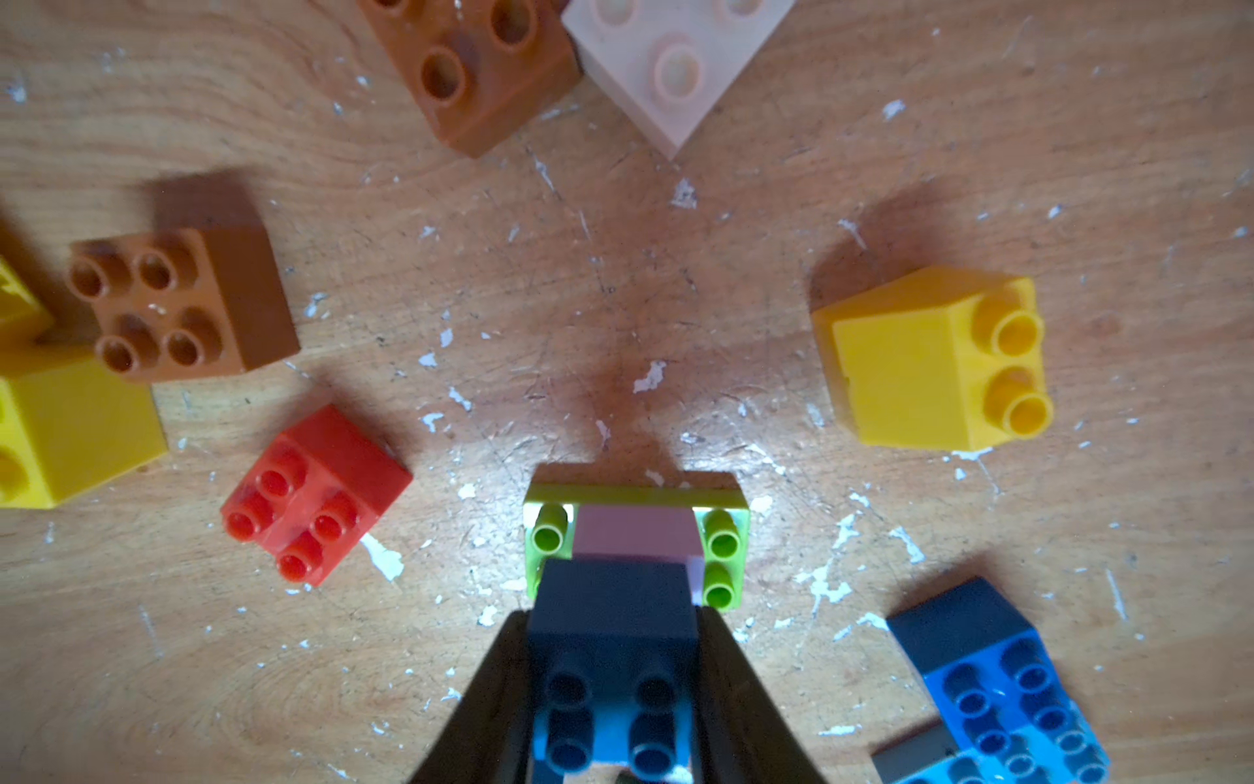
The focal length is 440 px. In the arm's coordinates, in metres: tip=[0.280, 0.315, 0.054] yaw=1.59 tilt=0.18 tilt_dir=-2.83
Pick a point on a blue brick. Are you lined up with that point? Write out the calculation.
Blue brick: pixel (613, 631)
Spot straight below the gripper: (616, 632)
Gap right in the picture ≈ 0.000 m
Gap up in the picture ≈ 0.017 m
Picture right, in the arm's axes = (cos(yaw), sin(yaw)) = (cos(1.59), sin(1.59)) = (-0.019, 1.000)
Picture up, in the arm's axes = (-sin(yaw), cos(yaw)) = (-1.000, -0.019)
Move = gap right * picture right + gap up * picture up = 0.000 * (-0.019, 1.000) + 0.017 * (-1.000, -0.019) = (-0.017, 0.000) m
Target = tip + move = (0.280, 0.315) + (-0.017, 0.000) = (0.263, 0.315) m
Length of the move = sqrt((-0.017)^2 + 0.000^2) = 0.017 m
Lined up (within 0.02 m)? 0.017 < 0.02, so yes
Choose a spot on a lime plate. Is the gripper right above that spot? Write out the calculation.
Lime plate: pixel (723, 542)
Spot straight below the gripper: (616, 632)
Gap right in the picture ≈ 0.028 m
Gap up in the picture ≈ 0.000 m
Picture right, in the arm's axes = (cos(yaw), sin(yaw)) = (cos(1.59), sin(1.59)) = (-0.019, 1.000)
Picture up, in the arm's axes = (-sin(yaw), cos(yaw)) = (-1.000, -0.019)
Move = gap right * picture right + gap up * picture up = 0.028 * (-0.019, 1.000) + 0.000 * (-1.000, -0.019) = (-0.001, 0.028) m
Target = tip + move = (0.280, 0.315) + (-0.001, 0.028) = (0.279, 0.343) m
Length of the move = sqrt((-0.001)^2 + 0.028^2) = 0.028 m
Lined up (within 0.02 m)? 0.028 >= 0.02, so no
